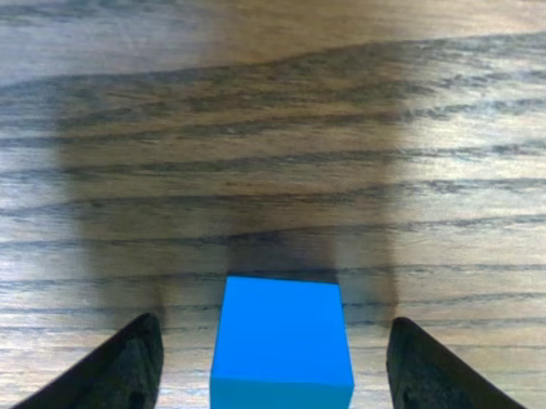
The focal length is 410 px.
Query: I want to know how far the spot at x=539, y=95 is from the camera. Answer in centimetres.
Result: The camera is 7.0 centimetres from the spot at x=539, y=95.
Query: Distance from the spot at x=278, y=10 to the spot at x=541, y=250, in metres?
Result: It comes to 0.074 metres.
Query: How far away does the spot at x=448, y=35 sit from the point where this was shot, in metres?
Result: Looks like 0.066 metres.
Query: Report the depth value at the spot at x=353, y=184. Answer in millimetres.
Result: About 80 millimetres.
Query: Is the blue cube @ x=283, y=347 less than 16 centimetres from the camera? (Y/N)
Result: Y.
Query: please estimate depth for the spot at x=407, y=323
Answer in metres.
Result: Roughly 0.095 metres from the viewpoint.
